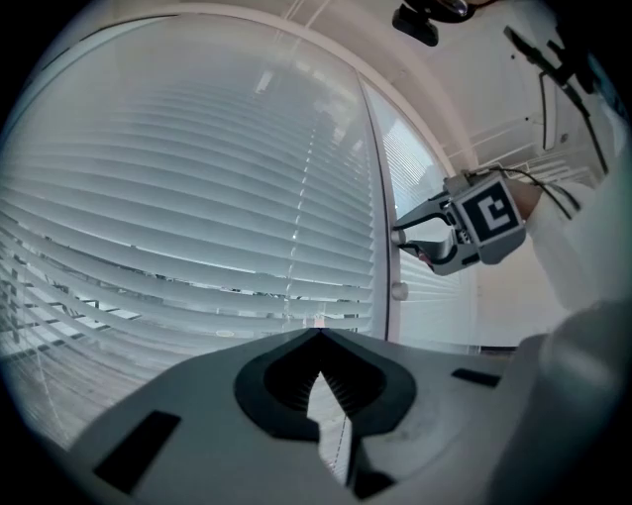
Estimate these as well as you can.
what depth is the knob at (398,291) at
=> 226 mm.
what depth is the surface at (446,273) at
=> 188 mm.
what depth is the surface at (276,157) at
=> 200 mm.
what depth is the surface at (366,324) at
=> 228 mm.
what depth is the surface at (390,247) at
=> 249 mm.
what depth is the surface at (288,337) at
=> 88 mm.
